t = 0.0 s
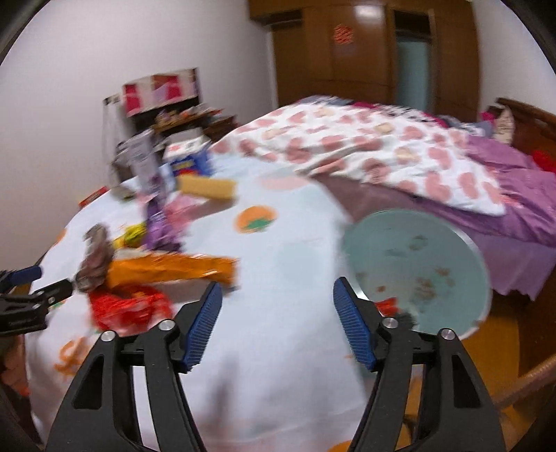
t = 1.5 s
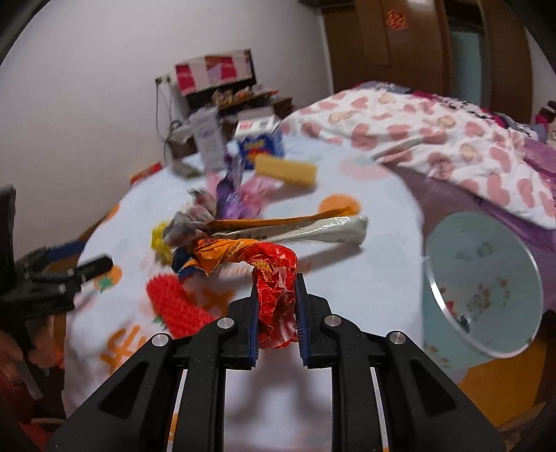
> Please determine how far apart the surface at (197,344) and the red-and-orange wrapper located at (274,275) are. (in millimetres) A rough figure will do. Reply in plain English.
As the crow flies, the surface at (197,344) to the red-and-orange wrapper located at (274,275) is 61 mm.
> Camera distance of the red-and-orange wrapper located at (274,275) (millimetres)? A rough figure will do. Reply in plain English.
The scene depth at the red-and-orange wrapper located at (274,275) is 116 mm.
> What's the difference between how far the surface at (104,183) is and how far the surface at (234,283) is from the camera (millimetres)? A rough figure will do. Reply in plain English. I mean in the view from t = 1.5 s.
The surface at (104,183) sits deeper in the scene than the surface at (234,283), by 1313 mm.
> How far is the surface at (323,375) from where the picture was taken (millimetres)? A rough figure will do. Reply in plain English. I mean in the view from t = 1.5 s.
From the lens, the surface at (323,375) is about 127 mm away.
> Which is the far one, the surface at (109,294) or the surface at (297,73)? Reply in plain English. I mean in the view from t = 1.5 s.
Of the surface at (109,294) and the surface at (297,73), the one farther from the camera is the surface at (297,73).
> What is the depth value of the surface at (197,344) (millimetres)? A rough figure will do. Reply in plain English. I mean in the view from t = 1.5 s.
The distance between the lens and the surface at (197,344) is 63 mm.
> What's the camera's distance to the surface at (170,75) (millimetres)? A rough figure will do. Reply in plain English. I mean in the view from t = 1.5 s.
The range from the camera to the surface at (170,75) is 1570 mm.
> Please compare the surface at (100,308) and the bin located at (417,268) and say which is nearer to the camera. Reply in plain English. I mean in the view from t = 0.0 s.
Of the surface at (100,308) and the bin located at (417,268), the camera is closer to the surface at (100,308).
